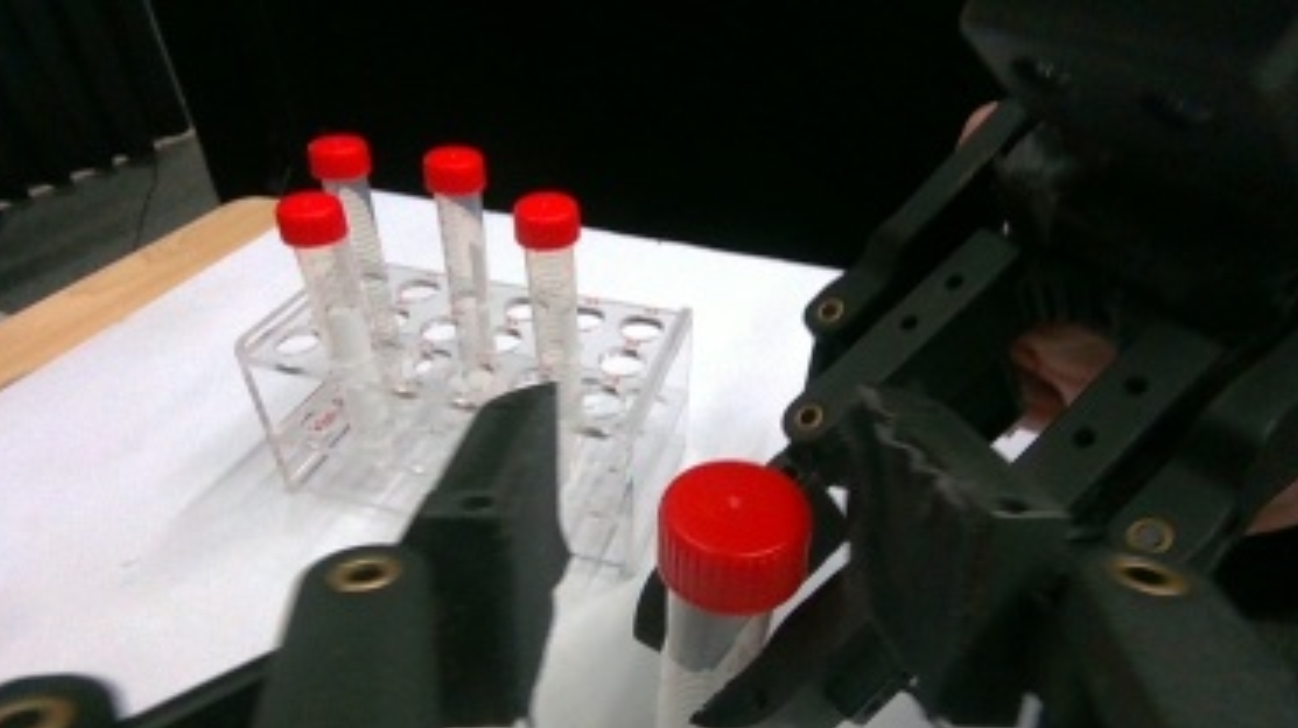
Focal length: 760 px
Question: quick one: in the image, would the red-capped test tube near x=453, y=166 go down or up to get to the red screw cap near x=732, y=512?
Answer: down

Question: If the red screw cap near x=732, y=512 were pushed to the centrifuge tube near x=309, y=211, would it move closer to the viewer or farther from the viewer?
Answer: farther

Question: To sit in the horizontal centre of the image, should the centrifuge tube near x=309, y=211 move right or left?
Answer: right

Question: Would a person carrying the centrifuge tube near x=309, y=211 over to the red screw cap near x=732, y=512 have to move it toward the right or the left side of the photo?
Answer: right

Question: Locate the red-capped test tube near x=453, y=166 first; is the red screw cap near x=732, y=512 on its left or right side in the image?
Answer: right

Question: To reach the red screw cap near x=732, y=512, which is stationary, would the red-capped test tube near x=453, y=166 move closer to the camera or farther from the camera?
Answer: closer

Question: Does the red screw cap near x=732, y=512 come in narrower than 0.0091m?
Answer: No.

Question: Direction in the image for moving the red screw cap near x=732, y=512 to the centrifuge tube near x=309, y=211? Answer up or down.
Answer: up

